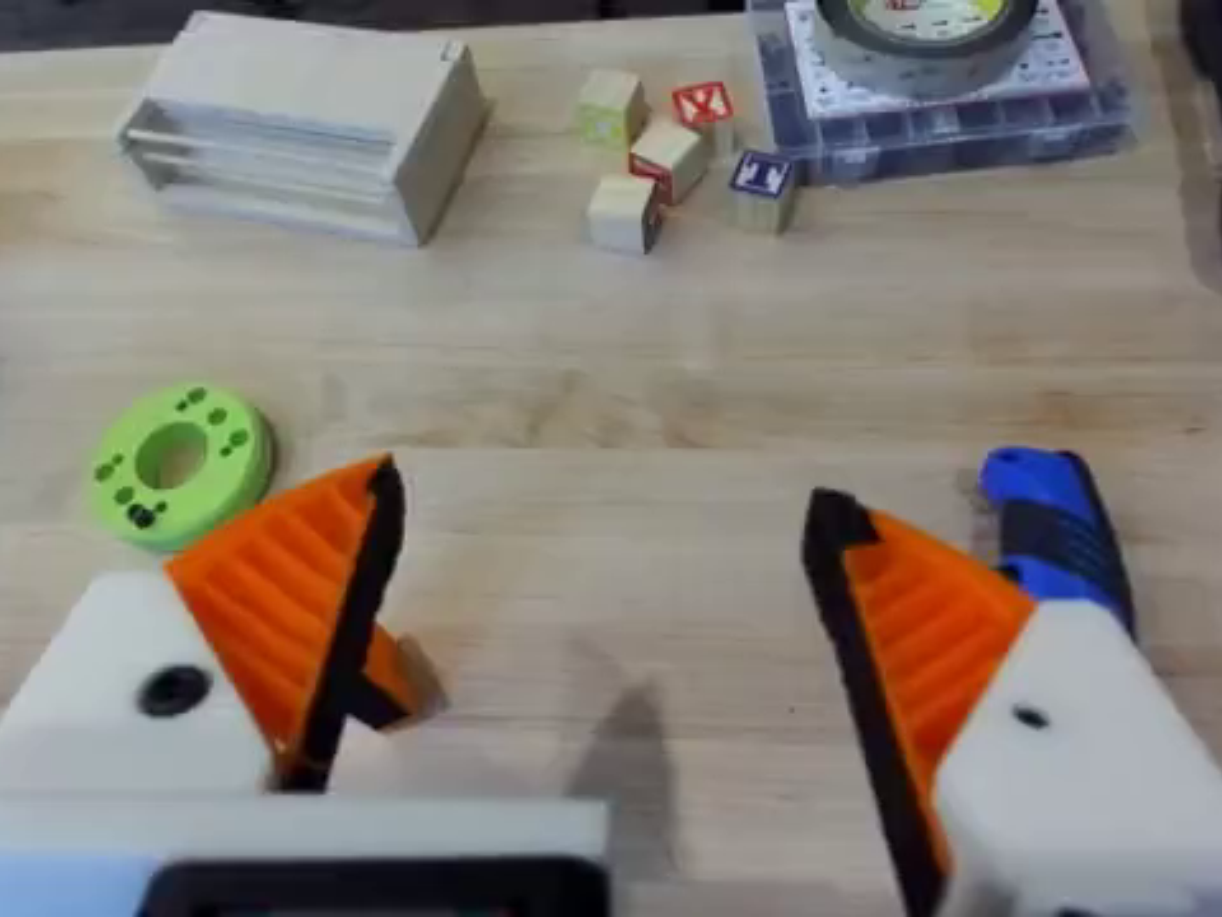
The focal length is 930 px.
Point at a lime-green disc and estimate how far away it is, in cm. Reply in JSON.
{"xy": [187, 449], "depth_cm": 47.9}
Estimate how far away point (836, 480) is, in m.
0.435
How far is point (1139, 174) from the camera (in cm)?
49.9
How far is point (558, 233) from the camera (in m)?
0.526
